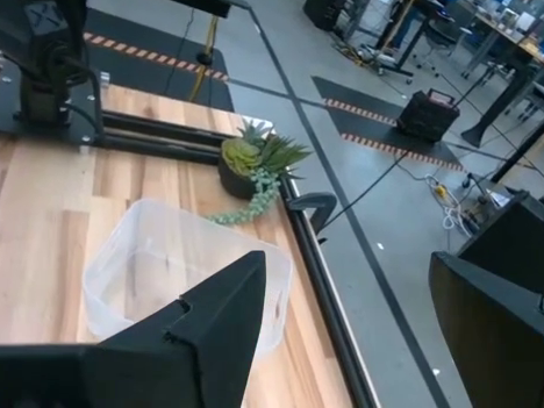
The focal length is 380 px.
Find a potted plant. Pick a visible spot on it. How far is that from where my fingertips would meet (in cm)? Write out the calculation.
Where the fingertips would meet: pixel (352, 265), depth ≈ 10.9 cm
Potted plant: pixel (258, 156), depth ≈ 59.9 cm
Ahead = object depth - fingertip depth = 59.9 - 10.9 = 49.0 cm
Right of the fingertips ≈ -10.1 cm
Down from the fingertips ≈ -8.8 cm
Straight-line distance = √(ahead² + right² + down²) = √(49.0² + (-10.1)² + (-8.8)²) = 50.8 cm
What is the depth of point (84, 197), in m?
0.494
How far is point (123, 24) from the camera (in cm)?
267.1
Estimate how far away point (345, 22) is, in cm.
479.8
